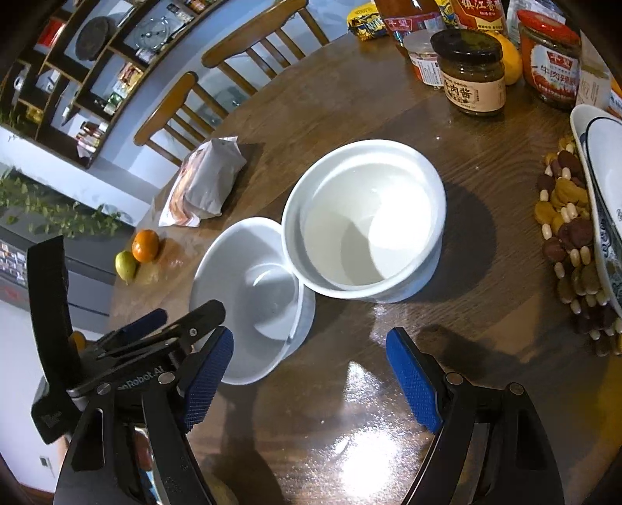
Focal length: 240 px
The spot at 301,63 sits 13.5 in from the camera.
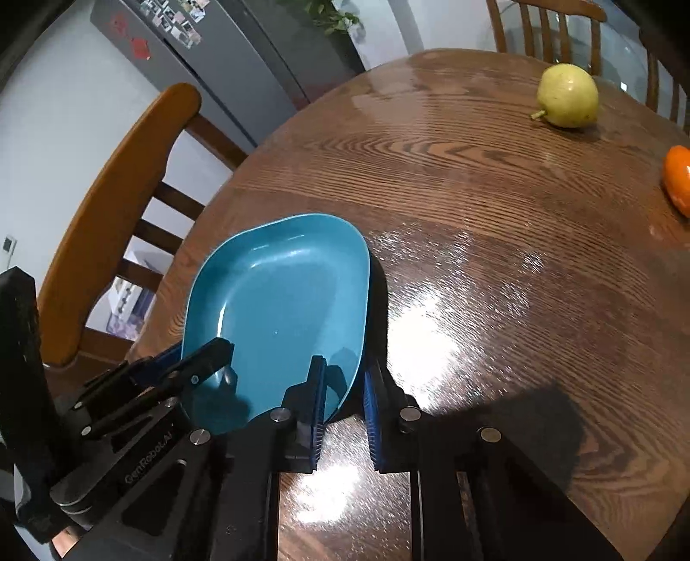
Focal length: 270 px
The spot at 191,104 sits 11.2 in from the camera.
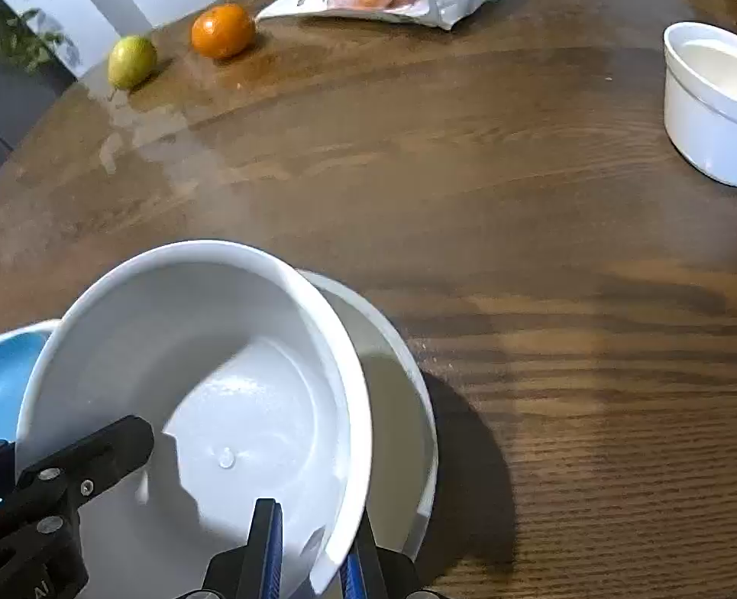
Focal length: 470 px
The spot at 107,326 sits 5.5 in from the camera.
